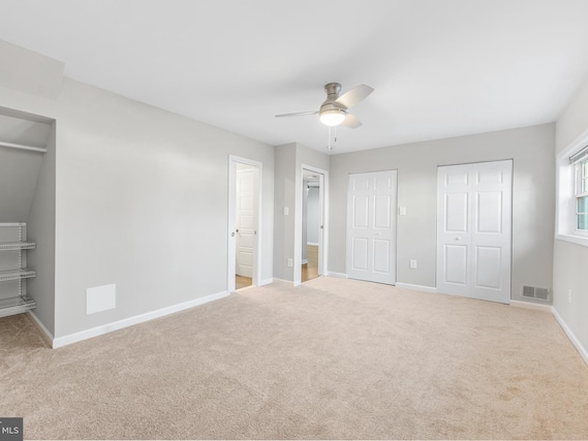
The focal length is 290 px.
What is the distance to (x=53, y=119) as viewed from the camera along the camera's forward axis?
2504 mm

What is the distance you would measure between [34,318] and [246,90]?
332 centimetres

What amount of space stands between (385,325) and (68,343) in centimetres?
313

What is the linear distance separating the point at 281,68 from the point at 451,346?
9.59ft

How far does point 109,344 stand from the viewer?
2.61m

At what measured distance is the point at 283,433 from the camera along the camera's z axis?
1623 mm

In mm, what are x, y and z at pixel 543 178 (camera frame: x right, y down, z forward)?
(3251, -555, 3983)

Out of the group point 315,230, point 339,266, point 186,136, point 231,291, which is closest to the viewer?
point 186,136

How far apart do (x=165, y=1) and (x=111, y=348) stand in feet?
8.88

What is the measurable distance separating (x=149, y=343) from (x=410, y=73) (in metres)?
3.35

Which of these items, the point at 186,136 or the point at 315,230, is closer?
the point at 186,136

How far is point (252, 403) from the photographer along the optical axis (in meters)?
1.87

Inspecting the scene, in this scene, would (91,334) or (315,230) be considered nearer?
(91,334)

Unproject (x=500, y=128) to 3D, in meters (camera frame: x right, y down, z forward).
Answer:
(2.83, -1.27, 4.16)

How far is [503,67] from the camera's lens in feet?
8.12

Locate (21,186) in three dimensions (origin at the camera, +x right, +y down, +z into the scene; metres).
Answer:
(-2.83, -0.35, 2.93)

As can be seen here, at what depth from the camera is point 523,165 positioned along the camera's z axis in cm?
410

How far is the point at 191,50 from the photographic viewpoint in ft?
7.21

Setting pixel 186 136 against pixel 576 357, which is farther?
pixel 186 136

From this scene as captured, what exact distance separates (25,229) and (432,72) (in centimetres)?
460

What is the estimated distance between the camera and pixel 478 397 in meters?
2.01

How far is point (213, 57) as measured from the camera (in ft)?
7.53

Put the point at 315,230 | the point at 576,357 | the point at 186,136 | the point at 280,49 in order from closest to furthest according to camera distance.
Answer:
the point at 280,49, the point at 576,357, the point at 186,136, the point at 315,230
